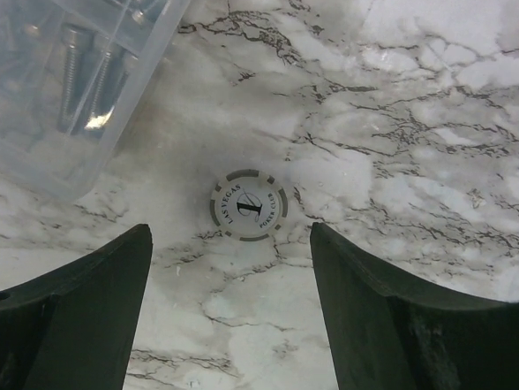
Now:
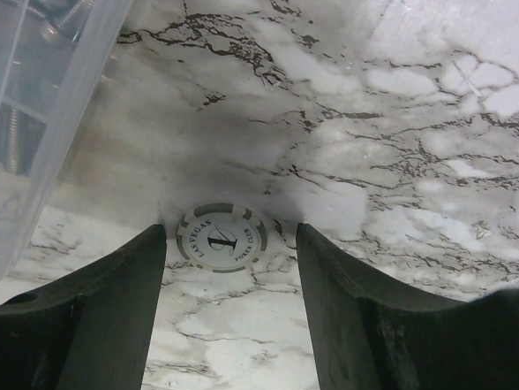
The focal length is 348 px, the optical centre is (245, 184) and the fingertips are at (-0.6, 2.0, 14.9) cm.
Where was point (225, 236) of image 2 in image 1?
[251, 200]
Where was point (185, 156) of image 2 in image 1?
[222, 125]
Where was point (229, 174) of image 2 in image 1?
[256, 142]
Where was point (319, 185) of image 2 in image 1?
[331, 152]
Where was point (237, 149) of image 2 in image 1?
[263, 118]
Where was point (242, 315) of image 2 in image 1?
[264, 294]
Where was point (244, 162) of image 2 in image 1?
[268, 130]
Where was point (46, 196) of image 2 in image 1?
[104, 164]
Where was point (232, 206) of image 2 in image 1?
[258, 172]
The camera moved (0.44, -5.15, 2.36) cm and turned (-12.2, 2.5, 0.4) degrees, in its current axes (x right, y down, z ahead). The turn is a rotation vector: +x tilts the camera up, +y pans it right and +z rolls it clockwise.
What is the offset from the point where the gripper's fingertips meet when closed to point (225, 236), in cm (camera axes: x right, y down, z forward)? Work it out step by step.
Same point in image 1: (251, 200)
Lens distortion: small
Without the rotation = (251, 200) rotated by (12.2, -2.5, -0.4) degrees = (236, 125)
Disparity in y = 125 - 236 = -111 px
Pixels from centre = 125 - 184 = -59 px
Depth = (focal length · move down - pixels from centre · move ahead) / disparity = (348 · (-5.15) - (-59) · 2.36) / (-111) = (-1792.2 - (-139.24)) / (-111) = -1652.96 / (-111) = 14.9 cm
Right of the camera = (x - centre x) · depth / focal length = (225 - 245) · 14.9 / 348 = -0.9 cm
Down from the camera = (y - centre y) · depth / focal length = (236 - 184) · 14.9 / 348 = 2.2 cm
Offset = (right, down, depth) - fingertips = (-0.9, 2.2, 14.9) - (-0.6, 2.0, 14.9) = (-0.3, 0.2, 0.0) cm
Would closing now pinch that exact spot? yes
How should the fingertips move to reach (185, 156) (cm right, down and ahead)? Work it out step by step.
Same point in image 1: (222, 125)
Lens distortion: small
Without the rotation = (222, 125) rotated by (12.2, -2.5, -0.4) degrees = (204, 44)
Disparity in y = 44 - 156 = -112 px
Pixels from centre = 44 - 184 = -140 px
Depth = (focal length · move down - pixels from centre · move ahead) / disparity = (348 · (-5.15) - (-140) · 2.36) / (-112) = (-1792.2 - (-330.4)) / (-112) = -1461.8 / (-112) = 13.1 cm
Right of the camera = (x - centre x) · depth / focal length = (185 - 245) · 13.1 / 348 = -2.3 cm
Down from the camera = (y - centre y) · depth / focal length = (156 - 184) · 13.1 / 348 = -1.1 cm
Offset = (right, down, depth) - fingertips = (-2.3, -1.1, 13.1) - (-0.6, 2.0, 14.9) = (-1.7, -3.1, -1.8) cm
Would closing now pinch that exact spot? no
